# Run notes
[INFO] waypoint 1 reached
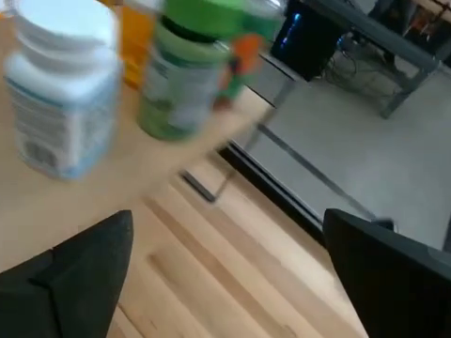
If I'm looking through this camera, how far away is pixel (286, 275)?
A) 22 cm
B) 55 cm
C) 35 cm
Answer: C
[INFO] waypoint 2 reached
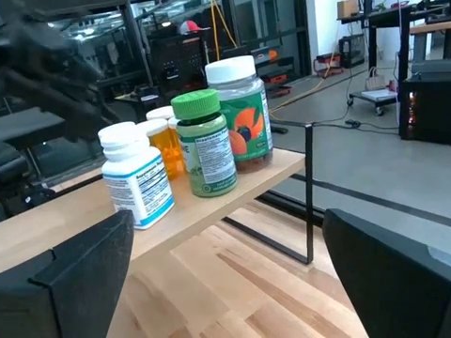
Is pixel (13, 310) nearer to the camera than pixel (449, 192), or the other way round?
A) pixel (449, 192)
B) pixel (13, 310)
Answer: B
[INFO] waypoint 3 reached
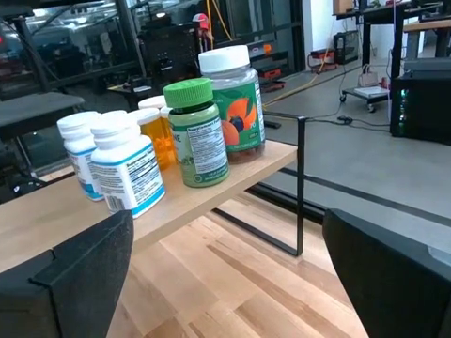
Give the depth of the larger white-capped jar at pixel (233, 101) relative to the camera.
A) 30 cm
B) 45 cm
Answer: A
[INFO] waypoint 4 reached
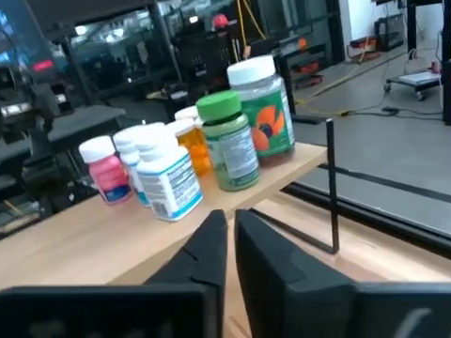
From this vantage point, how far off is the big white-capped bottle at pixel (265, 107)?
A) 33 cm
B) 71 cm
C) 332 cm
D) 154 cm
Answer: A
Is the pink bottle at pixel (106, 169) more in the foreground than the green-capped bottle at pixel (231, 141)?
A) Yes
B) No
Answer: B
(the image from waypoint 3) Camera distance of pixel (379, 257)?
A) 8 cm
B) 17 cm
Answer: A
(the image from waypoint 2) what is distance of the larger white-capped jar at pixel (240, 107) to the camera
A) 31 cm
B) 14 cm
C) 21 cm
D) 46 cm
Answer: A
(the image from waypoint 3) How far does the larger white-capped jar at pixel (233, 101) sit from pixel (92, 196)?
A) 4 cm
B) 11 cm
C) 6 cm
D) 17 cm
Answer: D
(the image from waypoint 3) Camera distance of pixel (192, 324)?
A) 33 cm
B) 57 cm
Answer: A
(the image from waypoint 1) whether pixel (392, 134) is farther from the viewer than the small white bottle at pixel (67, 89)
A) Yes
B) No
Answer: A
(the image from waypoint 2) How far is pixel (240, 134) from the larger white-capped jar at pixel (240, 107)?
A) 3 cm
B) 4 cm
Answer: A
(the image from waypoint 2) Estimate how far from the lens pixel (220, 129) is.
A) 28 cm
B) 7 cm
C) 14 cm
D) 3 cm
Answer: A
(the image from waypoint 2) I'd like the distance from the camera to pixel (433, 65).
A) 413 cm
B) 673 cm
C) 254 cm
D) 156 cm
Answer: C
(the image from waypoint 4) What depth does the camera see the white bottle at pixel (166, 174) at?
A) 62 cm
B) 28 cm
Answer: B
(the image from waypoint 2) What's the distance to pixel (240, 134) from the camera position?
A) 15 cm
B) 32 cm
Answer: B
